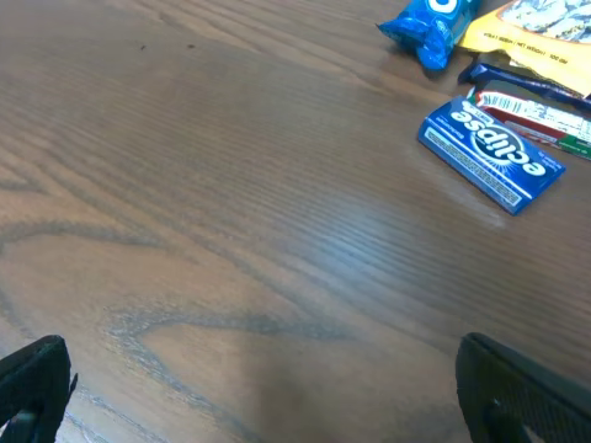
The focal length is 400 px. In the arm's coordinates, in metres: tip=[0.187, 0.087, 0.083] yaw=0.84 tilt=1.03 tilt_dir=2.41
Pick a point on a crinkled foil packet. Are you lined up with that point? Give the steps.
Crinkled foil packet: at (565, 37)
Spot straight below the gripper: (256, 422)
Offset right in the image ≈ 0.207 m
Offset up in the image ≈ 0.231 m
Image right, in the arm's axes = (cos(yaw), sin(yaw)) = (cos(0.84), sin(0.84)) = (0.667, 0.745)
Image up, in the arm's axes = (-sin(yaw), cos(yaw)) = (-0.745, 0.667)
Move = offset right · image right + offset up · image up = 0.207 · (0.667, 0.745) + 0.231 · (-0.745, 0.667) = (-0.034, 0.308) m
Goal = tip + move = (0.187, 0.087) + (-0.034, 0.308) = (0.153, 0.395) m
Distance to move = √((-0.034)² + 0.308²) = 0.310 m
Lined up (within 0.02 m)? 0.310 ≥ 0.02, so no
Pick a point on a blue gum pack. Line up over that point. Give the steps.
Blue gum pack: at (509, 167)
Spot straight below the gripper: (256, 422)
Offset right in the image ≈ 0.142 m
Offset up in the image ≈ 0.128 m
Image right, in the arm's axes = (cos(yaw), sin(yaw)) = (cos(0.84), sin(0.84)) = (0.667, 0.745)
Image up, in the arm's axes = (-sin(yaw), cos(yaw)) = (-0.745, 0.667)
Move = offset right · image right + offset up · image up = 0.142 · (0.667, 0.745) + 0.128 · (-0.745, 0.667) = (-0.001, 0.191) m
Goal = tip + move = (0.187, 0.087) + (-0.001, 0.191) = (0.186, 0.278) m
Distance to move = √((-0.001)² + 0.191²) = 0.191 m
Already lined up (within 0.02 m)? 0.191 ≥ 0.02, so no
